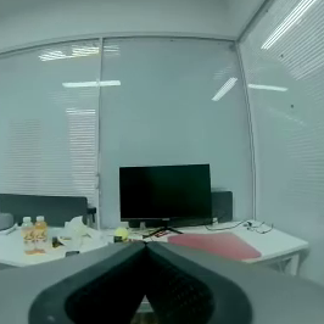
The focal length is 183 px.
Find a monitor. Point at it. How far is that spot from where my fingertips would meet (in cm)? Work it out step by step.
Where the fingertips would meet: pixel (132, 240), depth ~ 10.7 cm
Monitor: pixel (165, 191), depth ~ 120.3 cm
Ahead = object depth - fingertip depth = 120.3 - 10.7 = 109.6 cm
Right of the fingertips ~ 14.9 cm
Down from the fingertips ~ 20.1 cm
Total distance = sqrt(ahead**2 + right**2 + down**2) = sqrt(109.6**2 + 14.9**2 + 20.1**2) = 112.4 cm
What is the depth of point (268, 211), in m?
1.19
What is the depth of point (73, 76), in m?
1.47
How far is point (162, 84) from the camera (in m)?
1.46
